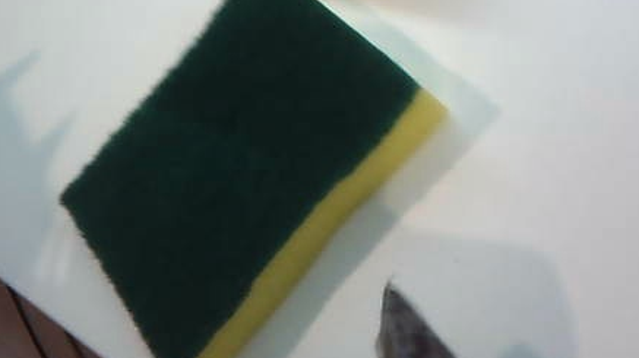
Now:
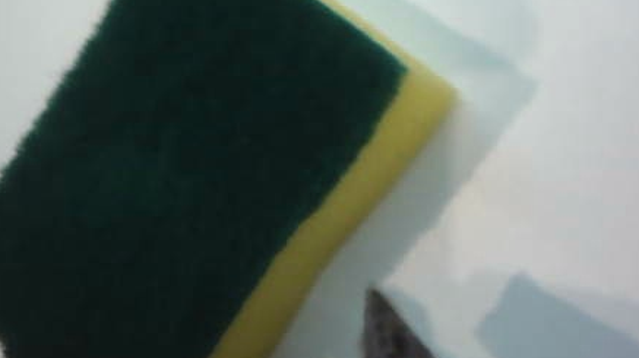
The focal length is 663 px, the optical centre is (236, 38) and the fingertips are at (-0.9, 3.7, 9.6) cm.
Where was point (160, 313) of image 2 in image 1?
[229, 239]
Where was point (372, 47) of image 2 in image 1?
[397, 73]
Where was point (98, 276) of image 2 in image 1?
[184, 214]
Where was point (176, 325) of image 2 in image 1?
[241, 247]
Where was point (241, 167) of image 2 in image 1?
[297, 144]
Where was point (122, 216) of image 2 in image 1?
[204, 173]
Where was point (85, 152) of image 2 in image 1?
[180, 126]
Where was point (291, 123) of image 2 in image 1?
[337, 117]
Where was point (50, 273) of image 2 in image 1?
[145, 211]
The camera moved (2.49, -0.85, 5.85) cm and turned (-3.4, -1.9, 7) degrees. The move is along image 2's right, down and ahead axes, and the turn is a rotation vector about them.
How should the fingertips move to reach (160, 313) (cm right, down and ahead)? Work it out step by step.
Match in image 1: (229, 239)
Lens distortion: small
Corrected for the turn = (229, 239) rotated by (3.4, 1.9, -7) degrees = (273, 195)
Parallax in y = 195 - 313 = -118 px
Pixels from centre = 195 - 38 = 157 px
Depth = (focal length · move down - pixels from centre · move ahead) / parallax = (663 · (-0.85) - 157 · 5.85) / (-118) = (-563.55 - 918.45) / (-118) = -1482 / (-118) = 12.6 cm
Right of the camera = (x - centre x) · depth / focal length = (160 - 236) · 12.6 / 663 = -1.4 cm
Down from the camera = (y - centre y) · depth / focal length = (313 - 38) · 12.6 / 663 = 5.2 cm
From the fingertips = (right, down, depth) - fingertips = (-1.4, 5.2, 12.6) - (-0.9, 3.7, 9.6) = (-0.5, 1.5, 3.0) cm
Would the fingertips close on that exact spot? no
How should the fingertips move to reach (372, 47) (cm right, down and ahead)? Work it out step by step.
Match in image 1: (397, 73)
Lens distortion: small
Corrected for the turn = (397, 73) rotated by (3.4, 1.9, -7) degrees = (421, 12)
Parallax in x = 421 - 372 = 49 px
Pixels from centre = 421 - 236 = 185 px
Depth = (focal length · move right - pixels from centre · move ahead) / parallax = (663 · 2.49 - 185 · 5.85) / 49 = (1650.87 - 1082.25) / 49 = 568.62 / 49 = 11.6 cm
Right of the camera = (x - centre x) · depth / focal length = (372 - 236) · 11.6 / 663 = 2.4 cm
Down from the camera = (y - centre y) · depth / focal length = (47 - 38) · 11.6 / 663 = 0.2 cm
From the fingertips = (right, down, depth) - fingertips = (2.4, 0.2, 11.6) - (-0.9, 3.7, 9.6) = (3.3, -3.5, 2.0) cm
Would the fingertips close on that exact spot? no
